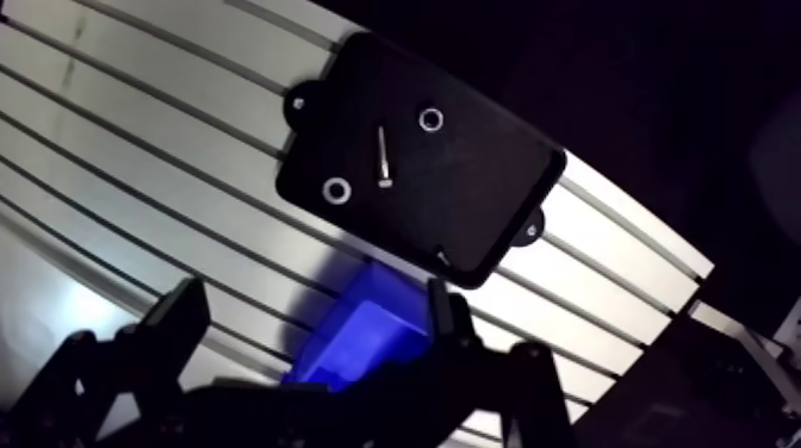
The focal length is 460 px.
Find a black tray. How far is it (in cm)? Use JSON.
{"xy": [477, 172], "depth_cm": 36.9}
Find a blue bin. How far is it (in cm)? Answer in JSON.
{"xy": [371, 331], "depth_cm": 44.4}
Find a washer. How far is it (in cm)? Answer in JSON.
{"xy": [335, 199], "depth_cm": 37.6}
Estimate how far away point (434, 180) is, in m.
0.37
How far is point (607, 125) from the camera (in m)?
1.27
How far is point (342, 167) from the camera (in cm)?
36.9
